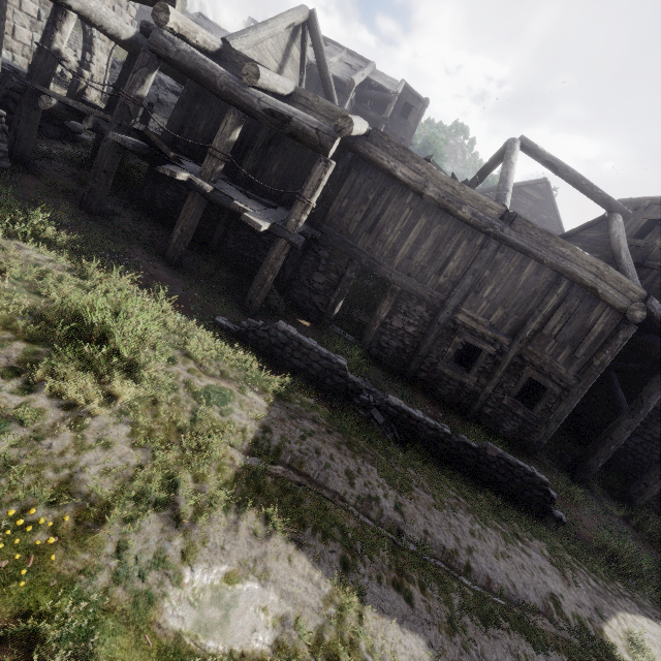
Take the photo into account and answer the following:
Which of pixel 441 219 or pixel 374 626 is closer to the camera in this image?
pixel 374 626

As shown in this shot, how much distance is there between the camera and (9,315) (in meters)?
4.48

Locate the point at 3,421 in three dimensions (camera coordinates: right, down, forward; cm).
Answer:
(-335, 94, 339)

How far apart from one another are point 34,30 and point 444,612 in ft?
63.8

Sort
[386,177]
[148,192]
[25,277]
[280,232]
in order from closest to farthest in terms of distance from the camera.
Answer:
1. [25,277]
2. [280,232]
3. [386,177]
4. [148,192]

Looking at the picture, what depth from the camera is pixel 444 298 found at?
998cm

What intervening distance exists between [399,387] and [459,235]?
4.78 metres

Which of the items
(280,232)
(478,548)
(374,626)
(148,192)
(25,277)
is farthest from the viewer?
(148,192)

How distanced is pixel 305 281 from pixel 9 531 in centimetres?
845

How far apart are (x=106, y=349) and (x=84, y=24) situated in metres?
17.8

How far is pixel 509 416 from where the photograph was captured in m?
10.9

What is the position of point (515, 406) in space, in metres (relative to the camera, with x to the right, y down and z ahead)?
(6.00, 2.46, 10.70)

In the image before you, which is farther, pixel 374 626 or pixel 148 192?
pixel 148 192

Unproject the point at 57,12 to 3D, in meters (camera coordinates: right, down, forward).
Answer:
(-6.05, -7.03, 7.32)

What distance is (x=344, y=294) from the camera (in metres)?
10.4

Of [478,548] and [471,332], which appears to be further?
[471,332]

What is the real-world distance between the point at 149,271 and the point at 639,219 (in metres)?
19.8

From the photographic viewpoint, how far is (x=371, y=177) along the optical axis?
937cm

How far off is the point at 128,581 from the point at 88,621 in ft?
1.12

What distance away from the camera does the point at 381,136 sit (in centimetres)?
901

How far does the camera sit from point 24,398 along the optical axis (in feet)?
12.1

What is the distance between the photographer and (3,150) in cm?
734

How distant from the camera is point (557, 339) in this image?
9.96 metres
